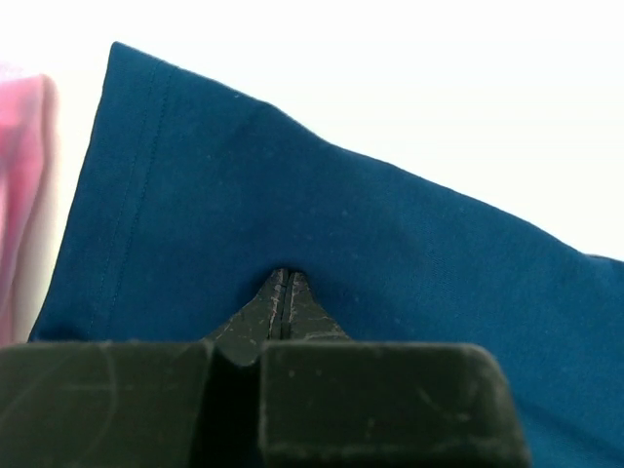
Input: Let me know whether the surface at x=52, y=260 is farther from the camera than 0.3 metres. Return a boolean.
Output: false
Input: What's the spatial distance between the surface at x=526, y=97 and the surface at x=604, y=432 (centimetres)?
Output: 12.8 centimetres
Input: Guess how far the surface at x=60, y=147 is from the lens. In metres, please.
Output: 0.151 metres
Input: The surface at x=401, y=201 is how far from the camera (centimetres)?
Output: 14.1 centimetres
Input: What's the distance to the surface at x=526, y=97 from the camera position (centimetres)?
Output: 13.8 centimetres
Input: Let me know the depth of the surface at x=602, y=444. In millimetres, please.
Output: 144 millimetres
